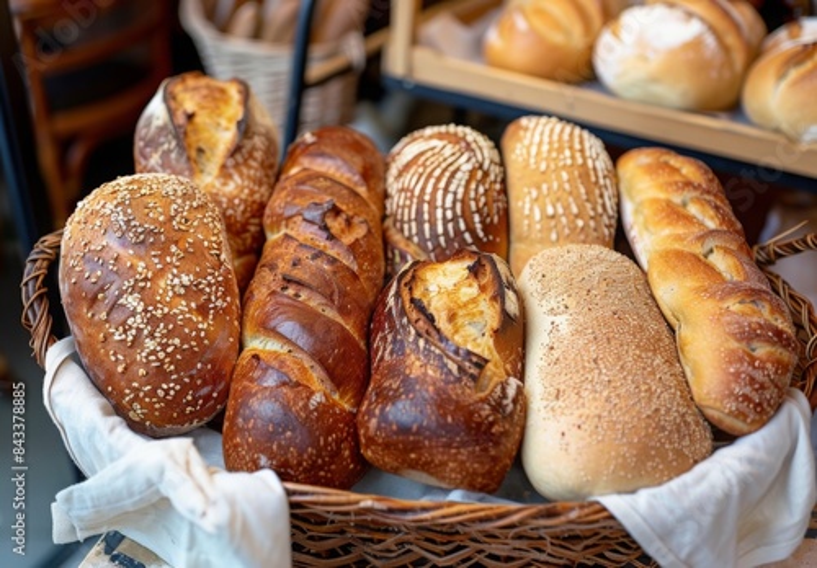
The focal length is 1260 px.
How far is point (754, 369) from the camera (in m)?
0.97
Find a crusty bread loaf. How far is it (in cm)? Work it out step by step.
Position in the image: (311, 315)
Endpoints: (285, 479), (340, 126)
Size in the image = √((340 − 285)² + (479 − 126)²) = 357 px
Physical size ≈ 29.0 cm
Depth = focal length × physical size ÷ size in the image = 1260 × 29.0 ÷ 357 = 102.4 cm
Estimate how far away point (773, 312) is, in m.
1.00
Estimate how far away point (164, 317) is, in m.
0.99
